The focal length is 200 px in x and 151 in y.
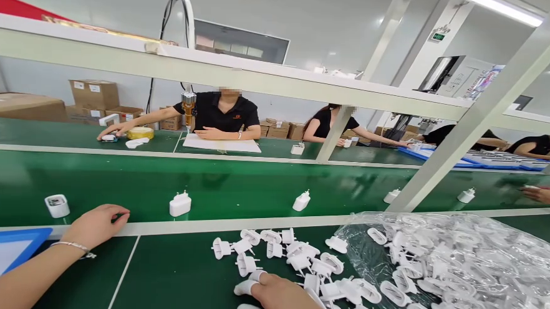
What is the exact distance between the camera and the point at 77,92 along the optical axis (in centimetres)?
284.1

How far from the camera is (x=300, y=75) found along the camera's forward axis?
313 mm

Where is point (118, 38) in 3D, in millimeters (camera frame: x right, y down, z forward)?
(-206, -204, 236)

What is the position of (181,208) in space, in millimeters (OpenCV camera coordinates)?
(-228, 174, 470)

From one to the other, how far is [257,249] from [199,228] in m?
0.142

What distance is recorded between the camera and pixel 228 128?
1.291 m

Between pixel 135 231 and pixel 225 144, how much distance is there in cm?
68.0

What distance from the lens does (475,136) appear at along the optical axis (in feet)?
1.668

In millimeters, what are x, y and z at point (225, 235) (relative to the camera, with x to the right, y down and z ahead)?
(-109, 234, 432)

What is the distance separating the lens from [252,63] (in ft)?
0.949

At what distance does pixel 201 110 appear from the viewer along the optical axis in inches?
48.74

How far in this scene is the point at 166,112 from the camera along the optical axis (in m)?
1.120

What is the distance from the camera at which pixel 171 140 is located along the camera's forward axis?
0.956 m

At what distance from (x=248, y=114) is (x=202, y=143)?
17.67 inches

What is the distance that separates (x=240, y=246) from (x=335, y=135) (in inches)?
28.62

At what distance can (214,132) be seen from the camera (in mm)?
1054

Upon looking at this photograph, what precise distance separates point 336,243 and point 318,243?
0.049m

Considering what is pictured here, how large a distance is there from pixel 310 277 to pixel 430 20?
5.504 metres
